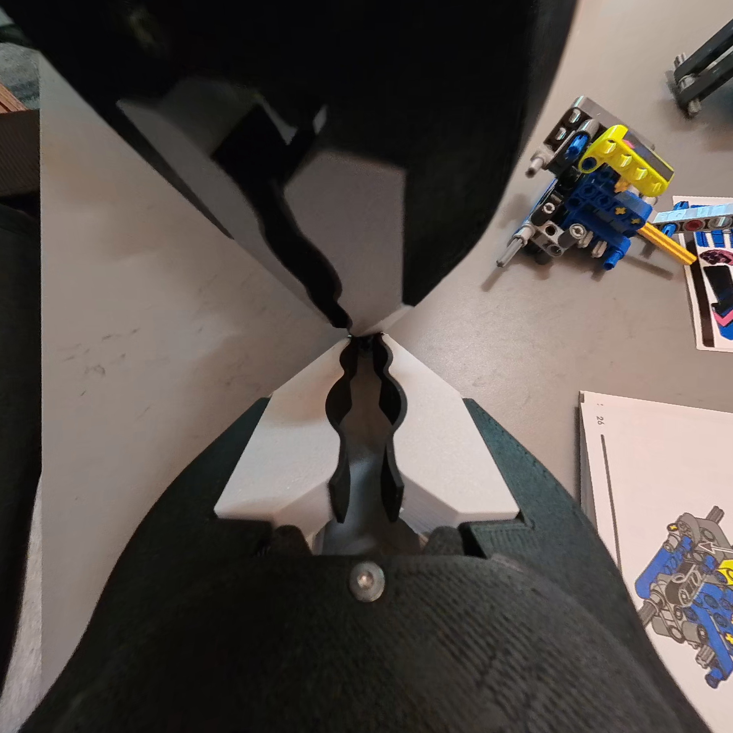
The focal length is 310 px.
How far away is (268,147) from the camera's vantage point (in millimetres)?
66

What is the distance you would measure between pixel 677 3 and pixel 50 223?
1.381 feet

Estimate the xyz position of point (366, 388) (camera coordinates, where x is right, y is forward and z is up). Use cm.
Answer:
(0.0, 14.9, -1.1)

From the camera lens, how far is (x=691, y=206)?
6.18 inches

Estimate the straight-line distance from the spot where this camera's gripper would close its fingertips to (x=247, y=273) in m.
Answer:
0.079

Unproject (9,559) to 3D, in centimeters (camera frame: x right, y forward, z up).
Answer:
(-16.8, 14.4, -9.1)

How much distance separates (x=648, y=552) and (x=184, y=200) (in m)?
0.285

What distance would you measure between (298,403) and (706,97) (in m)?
0.281

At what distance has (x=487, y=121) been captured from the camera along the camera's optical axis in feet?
0.111

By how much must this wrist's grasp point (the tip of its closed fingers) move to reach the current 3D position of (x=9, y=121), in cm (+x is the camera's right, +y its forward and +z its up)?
(-32.0, 12.3, 20.5)

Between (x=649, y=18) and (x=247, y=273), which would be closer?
(x=247, y=273)

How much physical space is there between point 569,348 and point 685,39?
219 mm

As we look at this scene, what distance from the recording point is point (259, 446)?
78 mm

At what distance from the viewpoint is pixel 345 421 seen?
146 millimetres

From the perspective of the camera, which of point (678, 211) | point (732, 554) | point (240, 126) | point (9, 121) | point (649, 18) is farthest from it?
point (9, 121)

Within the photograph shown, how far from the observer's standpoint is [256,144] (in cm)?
6.4

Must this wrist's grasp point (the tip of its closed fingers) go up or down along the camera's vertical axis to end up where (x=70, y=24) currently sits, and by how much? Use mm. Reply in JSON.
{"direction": "up", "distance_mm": 37}

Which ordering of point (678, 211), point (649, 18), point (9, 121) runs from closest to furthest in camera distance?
point (678, 211) < point (649, 18) < point (9, 121)

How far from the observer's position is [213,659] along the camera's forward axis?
42 mm

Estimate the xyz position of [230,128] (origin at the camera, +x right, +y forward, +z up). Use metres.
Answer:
(-0.027, 0.061, 0.047)

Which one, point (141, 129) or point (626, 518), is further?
point (626, 518)

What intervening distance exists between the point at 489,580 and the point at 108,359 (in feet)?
0.654

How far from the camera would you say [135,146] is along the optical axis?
0.238 feet

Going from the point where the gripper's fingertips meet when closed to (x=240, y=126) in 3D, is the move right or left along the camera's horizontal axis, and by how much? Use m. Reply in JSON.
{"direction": "left", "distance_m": 0.025}

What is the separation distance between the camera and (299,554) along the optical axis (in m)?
0.056

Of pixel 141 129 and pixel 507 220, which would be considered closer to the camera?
pixel 141 129

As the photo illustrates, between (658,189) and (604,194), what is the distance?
0.66 inches
